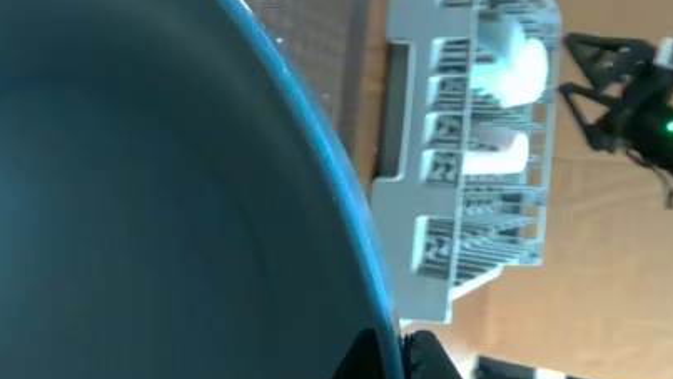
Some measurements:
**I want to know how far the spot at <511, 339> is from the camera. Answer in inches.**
42.3 inches

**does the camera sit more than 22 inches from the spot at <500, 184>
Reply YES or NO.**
YES

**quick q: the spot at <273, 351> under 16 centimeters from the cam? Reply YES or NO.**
YES

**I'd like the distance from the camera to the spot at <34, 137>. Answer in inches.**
5.5 inches

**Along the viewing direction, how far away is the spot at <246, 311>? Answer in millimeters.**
124 millimeters

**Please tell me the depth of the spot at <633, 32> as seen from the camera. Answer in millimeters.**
943 millimeters

